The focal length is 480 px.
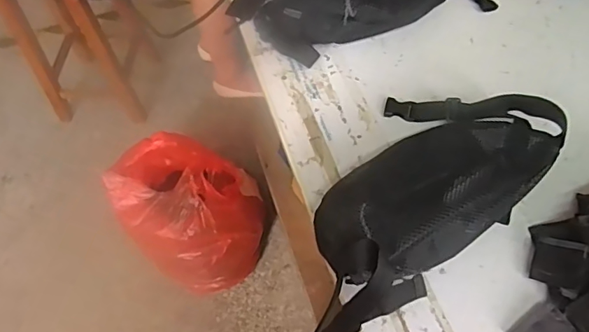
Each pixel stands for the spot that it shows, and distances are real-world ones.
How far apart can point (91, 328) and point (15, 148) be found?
2.215 ft

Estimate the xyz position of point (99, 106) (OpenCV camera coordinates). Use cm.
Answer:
(-66.1, -20.3, 162.8)

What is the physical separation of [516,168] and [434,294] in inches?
6.40

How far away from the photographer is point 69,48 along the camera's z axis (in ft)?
5.175

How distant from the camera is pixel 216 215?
112.5cm

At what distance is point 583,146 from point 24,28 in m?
1.335

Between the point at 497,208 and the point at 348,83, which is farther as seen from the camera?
the point at 348,83

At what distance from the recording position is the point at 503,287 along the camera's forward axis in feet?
1.699

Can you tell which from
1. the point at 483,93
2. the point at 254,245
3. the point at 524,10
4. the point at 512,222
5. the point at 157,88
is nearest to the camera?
the point at 512,222

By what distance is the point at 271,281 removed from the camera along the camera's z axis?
129.3 centimetres

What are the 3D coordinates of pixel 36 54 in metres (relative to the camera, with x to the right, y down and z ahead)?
(-0.734, -0.318, 1.366)

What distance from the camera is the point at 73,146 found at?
5.209 feet

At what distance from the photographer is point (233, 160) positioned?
1.584m

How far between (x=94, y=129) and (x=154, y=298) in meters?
0.653

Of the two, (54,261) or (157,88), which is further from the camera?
(157,88)

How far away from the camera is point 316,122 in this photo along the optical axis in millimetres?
631

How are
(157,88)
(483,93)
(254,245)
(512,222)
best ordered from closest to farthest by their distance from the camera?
(512,222)
(483,93)
(254,245)
(157,88)

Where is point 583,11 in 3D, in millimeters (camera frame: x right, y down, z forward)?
(437, -233, 724)

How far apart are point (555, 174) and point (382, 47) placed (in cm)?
28.4

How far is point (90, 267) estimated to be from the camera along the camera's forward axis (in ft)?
4.416

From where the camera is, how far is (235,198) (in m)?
1.213

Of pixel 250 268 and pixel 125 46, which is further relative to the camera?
pixel 125 46

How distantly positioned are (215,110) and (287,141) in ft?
3.197
